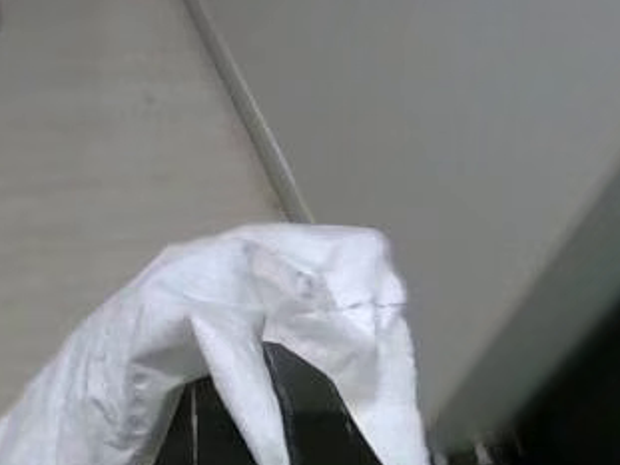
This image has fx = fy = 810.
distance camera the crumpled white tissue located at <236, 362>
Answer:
About 85 millimeters.
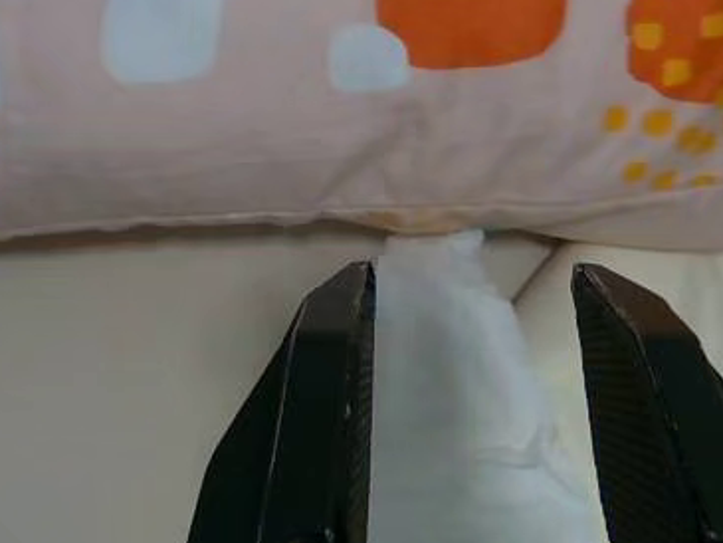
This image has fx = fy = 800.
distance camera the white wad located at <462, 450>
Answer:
About 271 millimeters.
